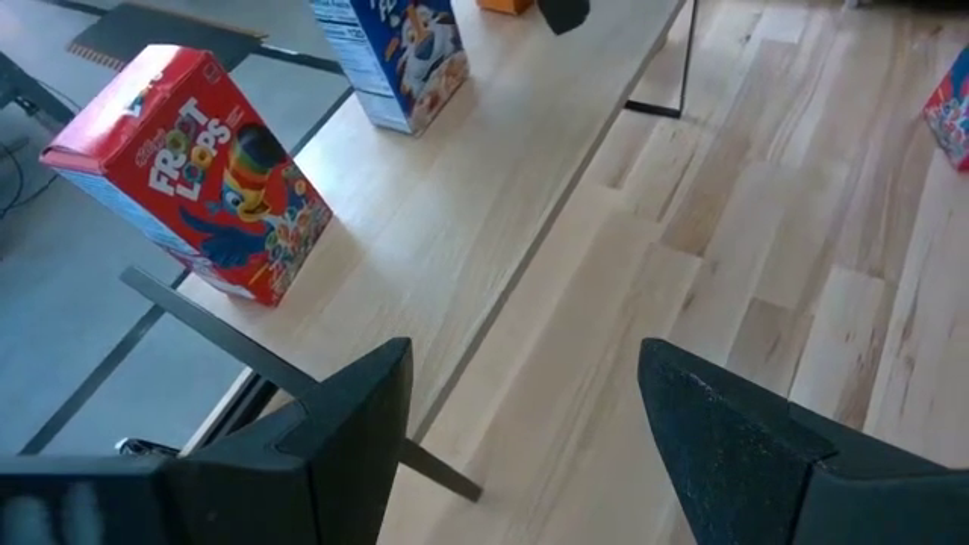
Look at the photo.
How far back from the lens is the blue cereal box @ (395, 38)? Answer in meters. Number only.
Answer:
0.283
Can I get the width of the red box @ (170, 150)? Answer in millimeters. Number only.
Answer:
78
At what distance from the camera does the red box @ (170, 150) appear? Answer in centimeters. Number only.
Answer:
21.0
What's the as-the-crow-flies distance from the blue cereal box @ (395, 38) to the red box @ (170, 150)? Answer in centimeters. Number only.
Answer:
13.9
